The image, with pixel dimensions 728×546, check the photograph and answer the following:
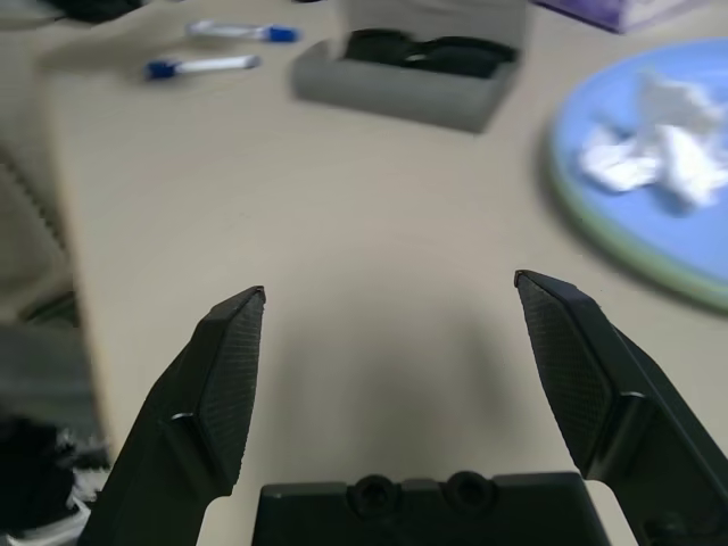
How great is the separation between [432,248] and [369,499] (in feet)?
0.57

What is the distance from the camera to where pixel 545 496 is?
6.1 centimetres

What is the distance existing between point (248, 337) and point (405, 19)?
344mm

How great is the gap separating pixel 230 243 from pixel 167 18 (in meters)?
0.38

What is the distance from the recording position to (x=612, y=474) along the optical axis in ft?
0.27

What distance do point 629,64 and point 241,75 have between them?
285 millimetres

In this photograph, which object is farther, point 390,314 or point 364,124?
point 364,124

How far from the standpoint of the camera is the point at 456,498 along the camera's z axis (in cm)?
6.1

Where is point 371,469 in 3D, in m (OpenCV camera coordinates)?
(0.005, 0.072, 0.162)

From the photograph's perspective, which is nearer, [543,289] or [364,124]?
[543,289]

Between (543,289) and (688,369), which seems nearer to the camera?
(543,289)

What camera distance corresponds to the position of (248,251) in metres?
0.24

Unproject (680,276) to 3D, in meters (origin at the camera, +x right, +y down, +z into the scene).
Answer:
(0.130, 0.002, 0.179)

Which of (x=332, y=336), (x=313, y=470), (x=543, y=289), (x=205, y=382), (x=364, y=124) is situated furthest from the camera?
(x=364, y=124)

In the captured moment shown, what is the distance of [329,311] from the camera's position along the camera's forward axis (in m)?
0.21

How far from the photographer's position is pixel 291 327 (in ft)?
0.68

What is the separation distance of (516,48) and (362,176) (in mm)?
160

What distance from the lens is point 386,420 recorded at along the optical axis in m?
0.17

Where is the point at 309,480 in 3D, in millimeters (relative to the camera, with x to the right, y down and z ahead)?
(-17, 76, 162)

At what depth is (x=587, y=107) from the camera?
0.25 metres

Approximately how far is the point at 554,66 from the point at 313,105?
183 millimetres

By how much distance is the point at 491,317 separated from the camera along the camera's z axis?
0.20 m

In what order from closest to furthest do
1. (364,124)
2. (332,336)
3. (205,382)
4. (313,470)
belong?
(205,382) → (313,470) → (332,336) → (364,124)
